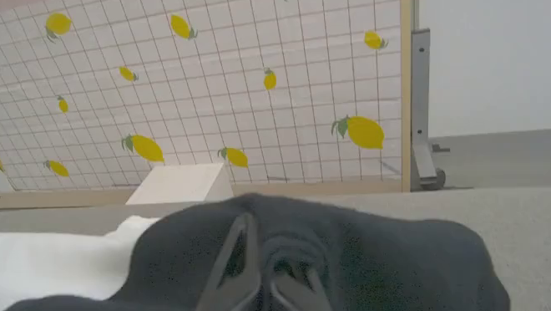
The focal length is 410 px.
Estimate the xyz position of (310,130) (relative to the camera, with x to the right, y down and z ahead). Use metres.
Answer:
(0.083, -0.057, 1.008)

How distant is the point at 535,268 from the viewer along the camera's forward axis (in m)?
0.375

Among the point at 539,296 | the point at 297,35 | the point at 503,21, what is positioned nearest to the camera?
the point at 539,296

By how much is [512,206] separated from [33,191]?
1365mm

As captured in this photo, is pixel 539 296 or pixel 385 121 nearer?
pixel 539 296

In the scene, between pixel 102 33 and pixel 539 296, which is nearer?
pixel 539 296

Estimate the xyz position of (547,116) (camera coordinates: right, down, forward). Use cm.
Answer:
(68.1, -9.5, 107.6)

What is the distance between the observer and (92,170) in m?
1.214

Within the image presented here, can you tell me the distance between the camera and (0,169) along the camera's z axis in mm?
1286

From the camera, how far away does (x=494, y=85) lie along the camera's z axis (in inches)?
41.87

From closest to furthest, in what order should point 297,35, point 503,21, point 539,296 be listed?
point 539,296 < point 297,35 < point 503,21

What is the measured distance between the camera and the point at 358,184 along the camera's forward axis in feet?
3.478

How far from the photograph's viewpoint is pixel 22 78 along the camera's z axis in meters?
1.084

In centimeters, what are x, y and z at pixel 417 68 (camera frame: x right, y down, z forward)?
(34.7, -20.9, 105.0)

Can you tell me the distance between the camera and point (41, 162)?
123.6 centimetres

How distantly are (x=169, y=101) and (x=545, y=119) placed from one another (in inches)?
37.38

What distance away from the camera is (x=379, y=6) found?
84.2 cm

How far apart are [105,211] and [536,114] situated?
104.9 cm

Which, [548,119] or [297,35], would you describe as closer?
[297,35]

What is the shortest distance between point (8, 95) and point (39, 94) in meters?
0.108

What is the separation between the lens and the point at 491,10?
0.980m

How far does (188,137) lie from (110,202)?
402mm

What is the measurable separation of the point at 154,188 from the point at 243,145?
262mm
